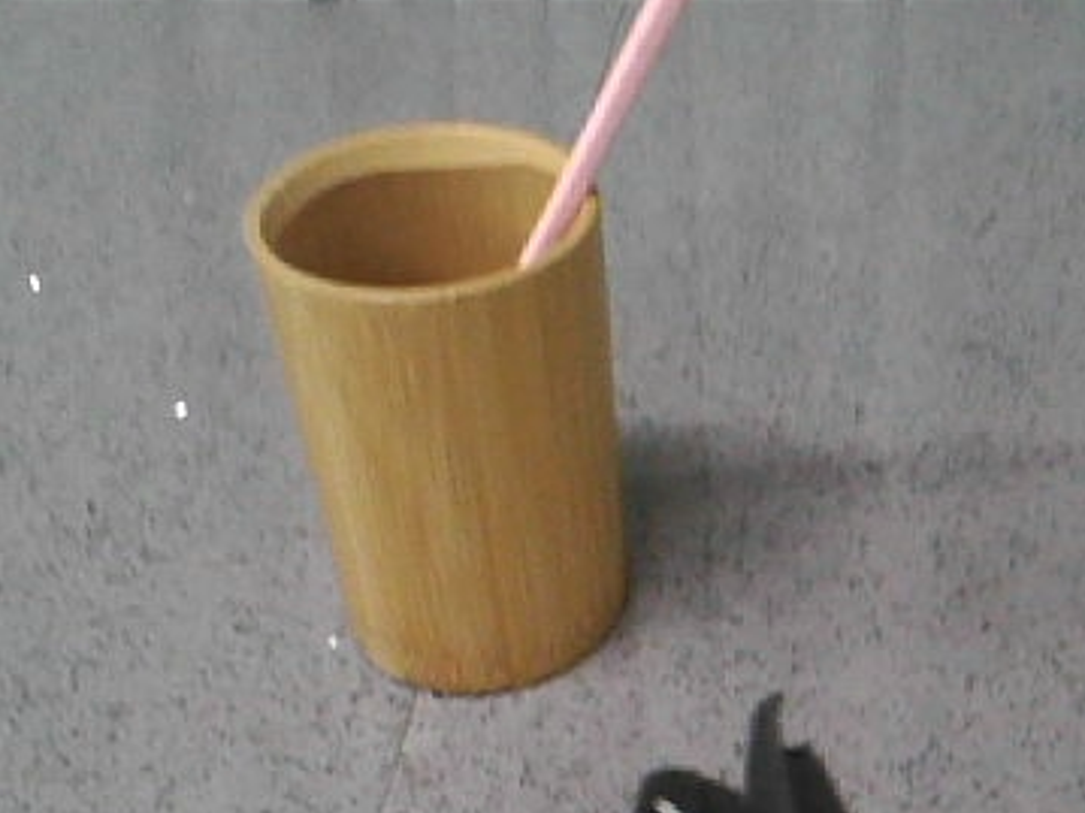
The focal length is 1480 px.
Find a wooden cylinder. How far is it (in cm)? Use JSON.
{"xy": [448, 367], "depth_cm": 32.9}
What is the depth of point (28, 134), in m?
0.658
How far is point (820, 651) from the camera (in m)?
0.411
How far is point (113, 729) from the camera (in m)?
0.400
